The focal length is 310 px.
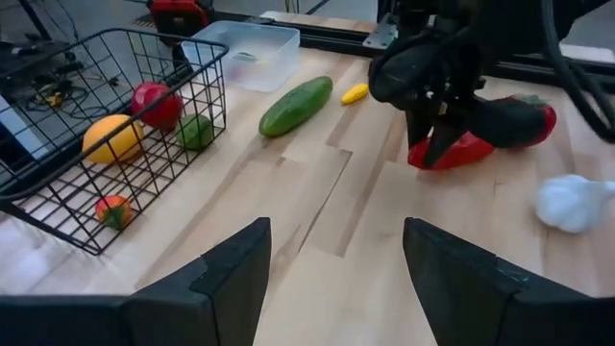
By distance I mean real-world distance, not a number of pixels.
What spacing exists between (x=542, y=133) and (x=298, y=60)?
1.346 ft

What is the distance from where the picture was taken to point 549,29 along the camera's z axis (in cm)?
18.9

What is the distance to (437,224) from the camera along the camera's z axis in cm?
33.6

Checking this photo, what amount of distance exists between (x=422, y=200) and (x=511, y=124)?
5.20 inches

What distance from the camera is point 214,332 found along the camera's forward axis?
6.1cm

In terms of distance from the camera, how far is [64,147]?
429 mm

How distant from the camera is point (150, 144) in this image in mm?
455

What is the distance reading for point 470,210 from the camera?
1.138ft

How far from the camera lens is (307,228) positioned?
34.1 centimetres

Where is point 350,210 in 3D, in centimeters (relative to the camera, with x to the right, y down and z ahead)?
(4.6, 3.9, 35.5)

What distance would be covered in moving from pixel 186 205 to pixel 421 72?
29.1 centimetres

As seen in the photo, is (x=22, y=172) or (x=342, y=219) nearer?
(x=342, y=219)

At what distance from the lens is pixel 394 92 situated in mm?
267

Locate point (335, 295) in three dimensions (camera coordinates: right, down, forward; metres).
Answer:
(0.024, 0.110, 0.286)

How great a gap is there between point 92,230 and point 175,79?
33.5cm

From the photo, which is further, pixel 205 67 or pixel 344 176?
pixel 344 176

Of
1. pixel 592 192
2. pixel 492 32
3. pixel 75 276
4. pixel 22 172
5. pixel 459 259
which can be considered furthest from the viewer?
pixel 22 172
